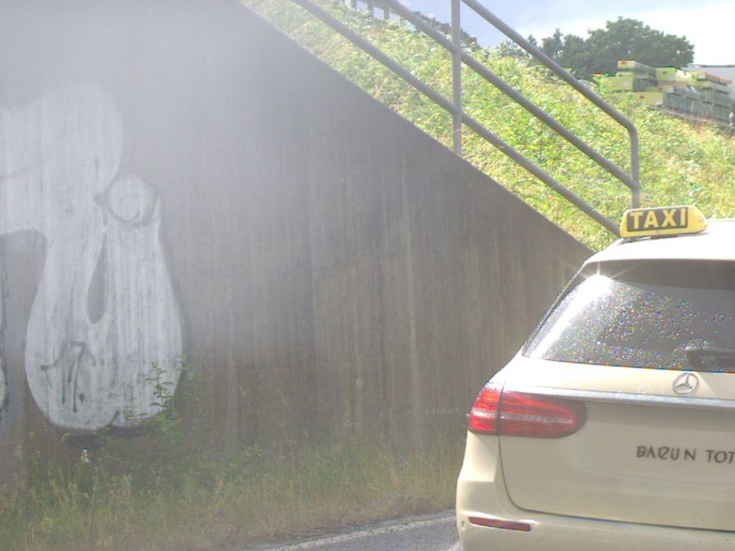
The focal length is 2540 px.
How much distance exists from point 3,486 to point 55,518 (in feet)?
2.09

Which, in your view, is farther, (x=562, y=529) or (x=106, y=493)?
(x=106, y=493)

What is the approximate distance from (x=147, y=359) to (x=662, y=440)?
6.72m

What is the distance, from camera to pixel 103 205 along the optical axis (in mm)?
13701

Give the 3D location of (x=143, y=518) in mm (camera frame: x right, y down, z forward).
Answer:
(-1054, 1136, 11923)

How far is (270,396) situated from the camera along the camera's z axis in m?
14.7

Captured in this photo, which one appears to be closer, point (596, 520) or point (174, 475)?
point (596, 520)

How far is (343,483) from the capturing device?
13.6 m

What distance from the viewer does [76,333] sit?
44.3 feet

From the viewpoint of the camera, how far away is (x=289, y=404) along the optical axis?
14892 mm

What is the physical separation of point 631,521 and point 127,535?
4302 millimetres

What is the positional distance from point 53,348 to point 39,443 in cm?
51

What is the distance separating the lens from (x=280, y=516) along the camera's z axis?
1209 cm

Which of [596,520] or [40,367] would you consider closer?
[596,520]

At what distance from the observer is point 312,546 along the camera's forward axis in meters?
11.4

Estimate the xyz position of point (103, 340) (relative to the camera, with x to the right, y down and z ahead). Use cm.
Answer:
(-142, 35, 1372)

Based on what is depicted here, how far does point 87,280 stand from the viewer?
1358 centimetres

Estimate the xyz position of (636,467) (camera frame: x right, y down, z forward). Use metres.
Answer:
(0.81, 0.57, 7.63)

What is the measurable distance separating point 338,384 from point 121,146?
2.25m

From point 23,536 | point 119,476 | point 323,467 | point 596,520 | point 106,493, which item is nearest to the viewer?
point 596,520

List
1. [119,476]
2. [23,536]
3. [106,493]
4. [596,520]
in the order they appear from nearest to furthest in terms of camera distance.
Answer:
[596,520] < [23,536] < [119,476] < [106,493]

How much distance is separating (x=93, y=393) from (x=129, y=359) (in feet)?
1.10

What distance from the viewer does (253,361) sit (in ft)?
48.2
